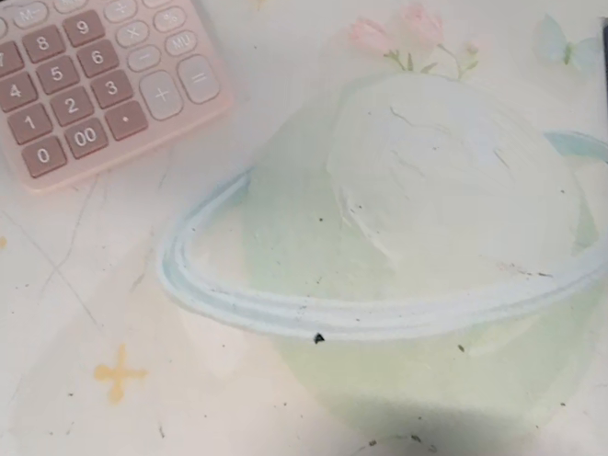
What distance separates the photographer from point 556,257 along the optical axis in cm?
34.7

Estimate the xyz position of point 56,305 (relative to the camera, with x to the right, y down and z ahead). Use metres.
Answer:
(-0.115, 0.033, 0.281)

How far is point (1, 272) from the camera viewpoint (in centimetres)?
27.9

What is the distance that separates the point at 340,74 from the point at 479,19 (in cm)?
9.9

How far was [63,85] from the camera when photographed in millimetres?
289

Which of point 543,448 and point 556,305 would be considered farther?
point 556,305

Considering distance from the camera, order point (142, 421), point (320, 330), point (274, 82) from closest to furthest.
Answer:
point (142, 421)
point (320, 330)
point (274, 82)

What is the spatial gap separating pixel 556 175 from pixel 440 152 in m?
0.069

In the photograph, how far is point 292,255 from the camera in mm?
314

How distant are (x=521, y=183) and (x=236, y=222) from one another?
0.162 meters

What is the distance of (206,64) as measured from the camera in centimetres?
31.9

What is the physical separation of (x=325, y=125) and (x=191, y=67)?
0.078 meters

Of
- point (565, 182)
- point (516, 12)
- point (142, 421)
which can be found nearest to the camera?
point (142, 421)

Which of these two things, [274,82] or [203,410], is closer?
[203,410]

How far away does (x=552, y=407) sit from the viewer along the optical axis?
1.066 ft

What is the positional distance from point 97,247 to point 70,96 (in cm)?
7.0

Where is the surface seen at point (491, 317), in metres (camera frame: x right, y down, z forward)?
(0.094, 0.042, 0.330)

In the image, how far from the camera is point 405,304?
32.1 cm

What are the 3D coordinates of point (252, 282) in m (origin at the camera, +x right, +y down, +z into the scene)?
(-0.027, 0.024, 0.305)

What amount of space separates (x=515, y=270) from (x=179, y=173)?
183 mm

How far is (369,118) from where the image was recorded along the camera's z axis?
34.5 cm

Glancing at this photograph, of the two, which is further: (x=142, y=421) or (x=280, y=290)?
(x=280, y=290)

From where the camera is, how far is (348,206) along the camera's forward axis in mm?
328
